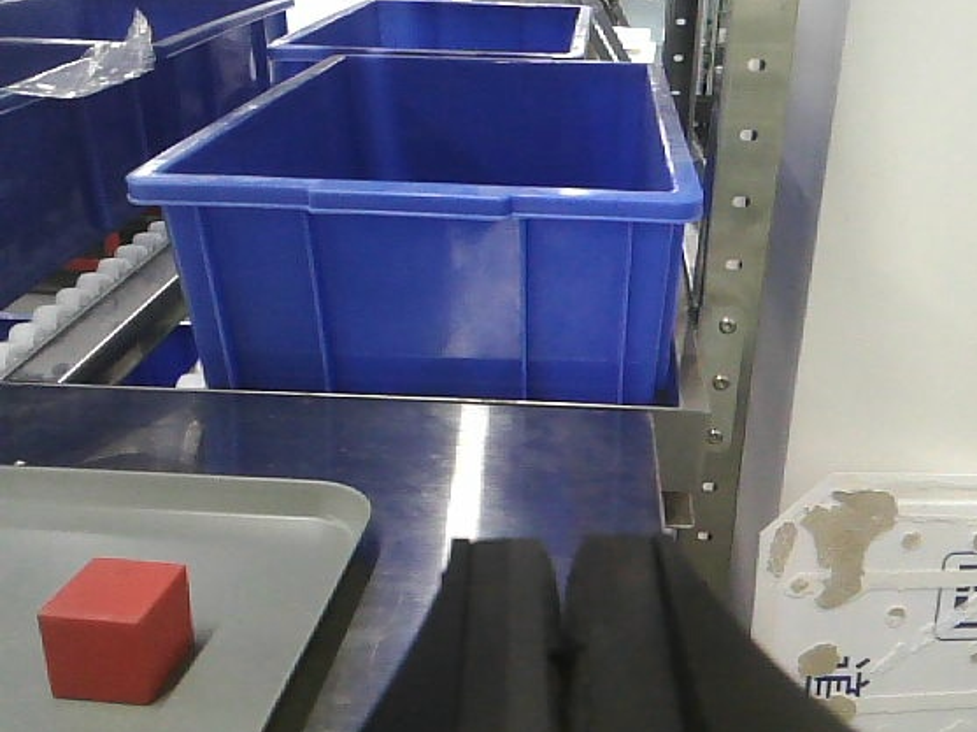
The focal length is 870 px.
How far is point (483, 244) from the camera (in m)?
0.540
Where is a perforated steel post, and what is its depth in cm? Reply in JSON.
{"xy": [744, 234], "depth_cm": 67.4}
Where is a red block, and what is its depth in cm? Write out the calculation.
Location: (116, 627)
Edge pixels: (41, 631), (193, 631)
Apparent size = 193 - 41 = 152 px
Real size: about 5.2 cm
Distance = focal length * real size / apparent size = 870 * 5.2 / 152 = 29.8 cm
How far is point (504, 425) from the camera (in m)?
0.535
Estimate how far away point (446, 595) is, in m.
0.103
